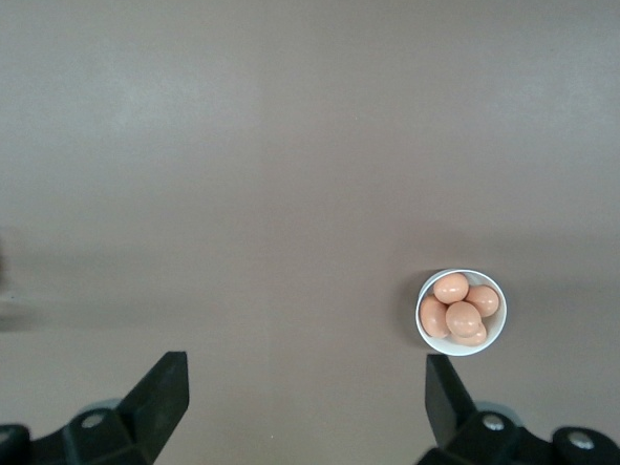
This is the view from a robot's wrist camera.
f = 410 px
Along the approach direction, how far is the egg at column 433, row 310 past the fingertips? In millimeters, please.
351 millimeters
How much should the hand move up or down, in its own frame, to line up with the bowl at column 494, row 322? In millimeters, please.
down by 124 millimeters
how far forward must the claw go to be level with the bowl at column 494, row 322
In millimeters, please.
353 millimeters
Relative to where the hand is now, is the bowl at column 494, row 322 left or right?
right
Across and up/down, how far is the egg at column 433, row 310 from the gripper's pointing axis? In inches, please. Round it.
right by 5 inches, down by 4 inches
